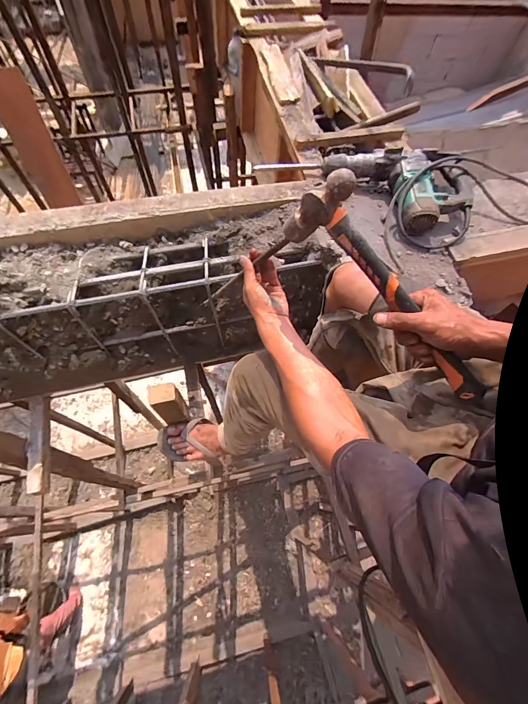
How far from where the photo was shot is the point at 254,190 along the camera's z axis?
2.639ft

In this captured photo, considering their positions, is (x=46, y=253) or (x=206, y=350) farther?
(x=206, y=350)

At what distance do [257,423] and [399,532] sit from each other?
1.354ft

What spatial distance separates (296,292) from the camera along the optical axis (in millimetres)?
884

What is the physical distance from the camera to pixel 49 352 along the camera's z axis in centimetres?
82.7

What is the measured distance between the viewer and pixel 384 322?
1.423 feet

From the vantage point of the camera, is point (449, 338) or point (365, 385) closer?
point (449, 338)

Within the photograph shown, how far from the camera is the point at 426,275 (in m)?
0.759

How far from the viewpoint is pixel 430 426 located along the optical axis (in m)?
0.483

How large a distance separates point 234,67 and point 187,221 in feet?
3.377

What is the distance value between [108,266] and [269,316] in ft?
1.526

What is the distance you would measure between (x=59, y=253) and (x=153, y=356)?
0.356m

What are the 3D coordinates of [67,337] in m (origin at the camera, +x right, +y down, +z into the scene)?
(-0.490, -0.037, 0.806)

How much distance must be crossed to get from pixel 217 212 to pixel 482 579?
820mm

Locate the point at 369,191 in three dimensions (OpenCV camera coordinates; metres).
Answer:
(0.284, -0.429, 0.866)

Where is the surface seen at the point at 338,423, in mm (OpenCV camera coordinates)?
(98, 94, 424)

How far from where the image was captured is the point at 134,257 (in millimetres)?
784

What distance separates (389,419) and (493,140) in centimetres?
122.1

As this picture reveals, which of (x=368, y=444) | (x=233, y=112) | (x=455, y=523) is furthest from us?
(x=233, y=112)

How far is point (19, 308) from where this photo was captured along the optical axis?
0.698 meters

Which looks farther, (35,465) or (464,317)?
(35,465)

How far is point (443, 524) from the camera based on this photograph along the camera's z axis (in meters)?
0.209

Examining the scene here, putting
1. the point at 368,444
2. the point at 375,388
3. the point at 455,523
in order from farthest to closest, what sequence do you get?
the point at 375,388, the point at 368,444, the point at 455,523
